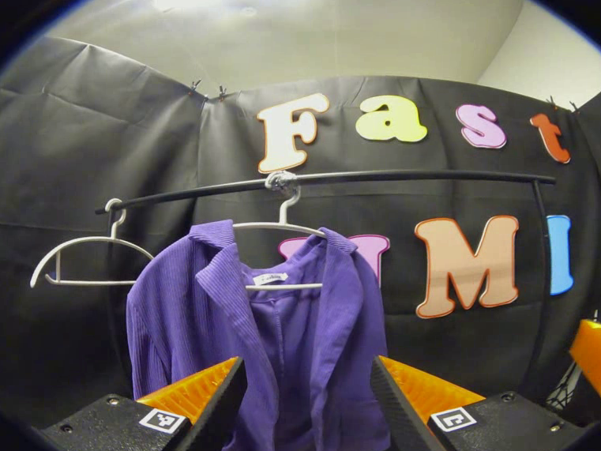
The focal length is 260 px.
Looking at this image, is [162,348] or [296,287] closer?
[162,348]

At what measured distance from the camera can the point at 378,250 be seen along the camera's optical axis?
2.113ft

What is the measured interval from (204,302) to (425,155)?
28.74 inches

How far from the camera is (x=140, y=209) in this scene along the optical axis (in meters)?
0.628

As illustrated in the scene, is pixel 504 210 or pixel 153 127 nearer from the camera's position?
pixel 504 210

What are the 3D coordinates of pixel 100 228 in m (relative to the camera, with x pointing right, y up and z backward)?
(-0.489, 0.005, -0.478)

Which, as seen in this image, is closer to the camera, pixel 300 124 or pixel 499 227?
pixel 499 227

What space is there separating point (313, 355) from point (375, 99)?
0.886 metres

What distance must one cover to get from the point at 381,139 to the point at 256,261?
0.588 meters

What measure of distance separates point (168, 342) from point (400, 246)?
0.588 m

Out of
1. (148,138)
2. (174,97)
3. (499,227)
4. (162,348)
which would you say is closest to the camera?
(162,348)

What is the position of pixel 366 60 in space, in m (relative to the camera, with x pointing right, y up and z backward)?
(0.331, 0.997, -1.030)

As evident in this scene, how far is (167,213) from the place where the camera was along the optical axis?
0.725 meters

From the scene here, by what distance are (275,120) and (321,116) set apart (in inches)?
6.73

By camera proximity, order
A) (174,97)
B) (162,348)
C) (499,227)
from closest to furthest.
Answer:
(162,348) < (499,227) < (174,97)

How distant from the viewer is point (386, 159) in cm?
71.0

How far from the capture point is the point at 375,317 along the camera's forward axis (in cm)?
37.3

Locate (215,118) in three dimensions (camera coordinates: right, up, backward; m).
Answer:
(-0.372, 0.534, -0.973)

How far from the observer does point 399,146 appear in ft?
2.319

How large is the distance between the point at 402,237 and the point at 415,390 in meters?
0.597

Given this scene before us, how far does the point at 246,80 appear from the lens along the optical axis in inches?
42.80

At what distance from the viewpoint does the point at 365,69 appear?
1002mm

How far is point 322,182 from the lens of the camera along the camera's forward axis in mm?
370
